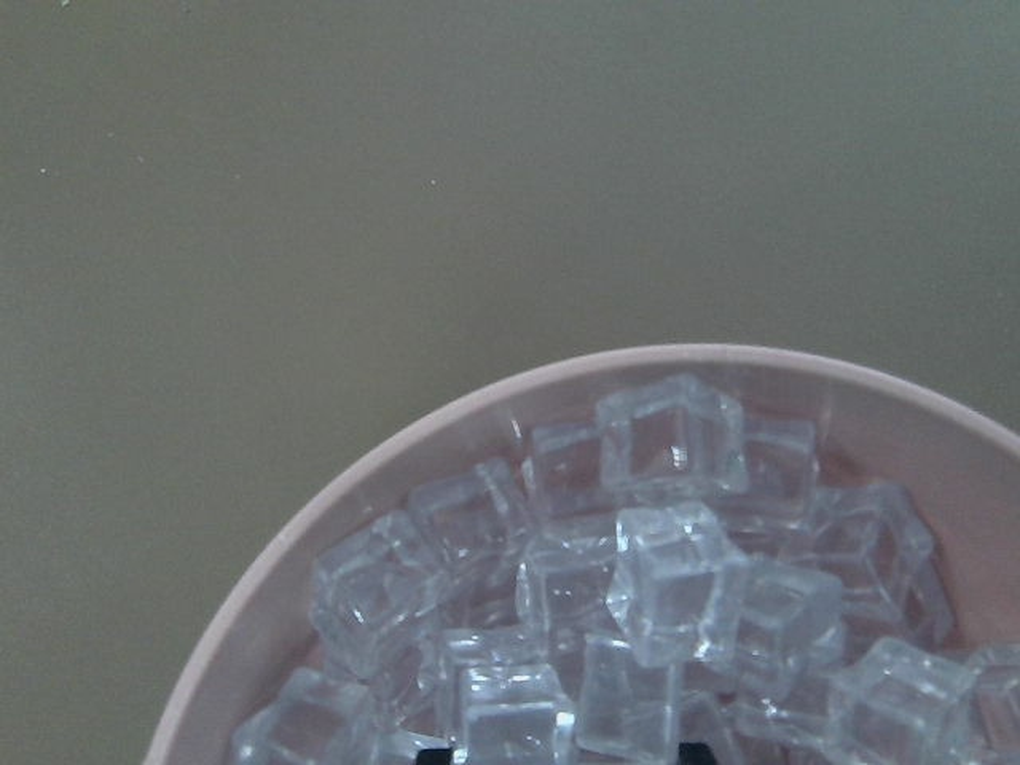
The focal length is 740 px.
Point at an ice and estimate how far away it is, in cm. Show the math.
Position in the image: (674, 596)
Endpoints: (666, 663), (687, 502)
Apparent size = sqrt((687 - 666)**2 + (663 - 502)**2) = 162 px
Actual size ~ 3.4 cm
Distance from the camera = focal length * actual size / apparent size = 740 * 3.4 / 162 = 15.5 cm
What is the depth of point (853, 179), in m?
0.241
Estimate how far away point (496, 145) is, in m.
0.247
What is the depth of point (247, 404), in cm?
23.4
